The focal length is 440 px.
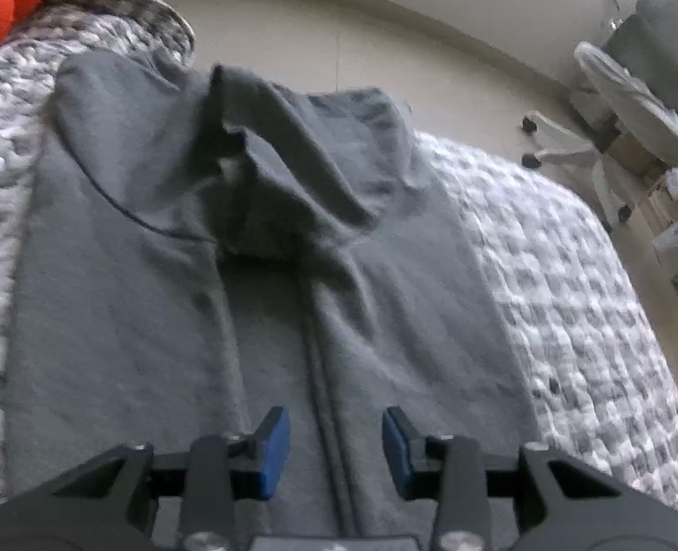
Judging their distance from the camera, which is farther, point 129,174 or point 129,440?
point 129,174

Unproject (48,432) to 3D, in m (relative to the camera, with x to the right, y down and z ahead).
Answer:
(-0.116, 0.060, 0.136)

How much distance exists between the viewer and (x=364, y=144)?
0.31m

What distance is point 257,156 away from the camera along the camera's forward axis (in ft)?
0.71

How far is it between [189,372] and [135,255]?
65 mm

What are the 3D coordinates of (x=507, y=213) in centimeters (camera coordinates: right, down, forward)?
(14.3, -5.4, 35.0)

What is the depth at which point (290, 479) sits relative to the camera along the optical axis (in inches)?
6.67

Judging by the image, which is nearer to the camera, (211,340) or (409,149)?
(211,340)

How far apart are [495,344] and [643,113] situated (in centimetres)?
123.4

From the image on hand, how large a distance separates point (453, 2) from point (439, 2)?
2.82 inches

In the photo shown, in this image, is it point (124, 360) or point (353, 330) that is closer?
point (124, 360)

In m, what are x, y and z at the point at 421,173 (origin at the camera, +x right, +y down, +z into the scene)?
(0.061, -0.076, 0.313)

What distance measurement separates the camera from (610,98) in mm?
1071

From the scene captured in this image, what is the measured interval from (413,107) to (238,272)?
127.6 cm

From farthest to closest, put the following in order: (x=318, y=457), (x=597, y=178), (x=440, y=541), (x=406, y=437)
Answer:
1. (x=597, y=178)
2. (x=318, y=457)
3. (x=406, y=437)
4. (x=440, y=541)

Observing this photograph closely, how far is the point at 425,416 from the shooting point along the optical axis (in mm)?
206

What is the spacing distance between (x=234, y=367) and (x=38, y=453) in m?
0.10

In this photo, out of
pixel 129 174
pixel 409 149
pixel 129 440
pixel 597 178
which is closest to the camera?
pixel 129 440

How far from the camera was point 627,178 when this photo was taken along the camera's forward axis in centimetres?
181.2

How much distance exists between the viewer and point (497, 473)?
3.53 inches

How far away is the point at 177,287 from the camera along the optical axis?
7.68 inches

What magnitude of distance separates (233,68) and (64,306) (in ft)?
0.57

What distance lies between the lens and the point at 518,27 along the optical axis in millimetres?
1821
